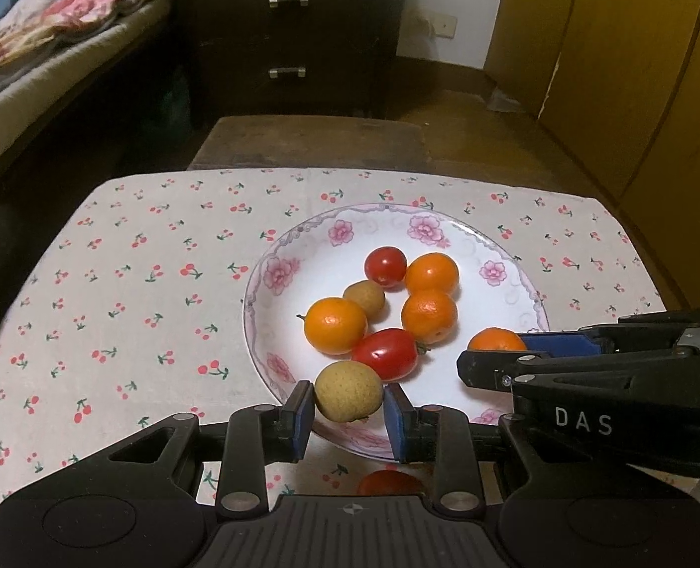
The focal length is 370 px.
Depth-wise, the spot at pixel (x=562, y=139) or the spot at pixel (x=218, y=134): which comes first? spot at pixel (x=218, y=134)
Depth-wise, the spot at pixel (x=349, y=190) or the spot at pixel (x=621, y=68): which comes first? spot at pixel (x=349, y=190)
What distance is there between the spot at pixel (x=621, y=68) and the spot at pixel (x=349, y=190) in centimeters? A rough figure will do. 81
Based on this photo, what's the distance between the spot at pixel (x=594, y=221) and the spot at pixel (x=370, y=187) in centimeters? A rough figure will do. 25
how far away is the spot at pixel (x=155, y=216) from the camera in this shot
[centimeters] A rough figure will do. 31
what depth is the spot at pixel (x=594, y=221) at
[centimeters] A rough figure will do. 35
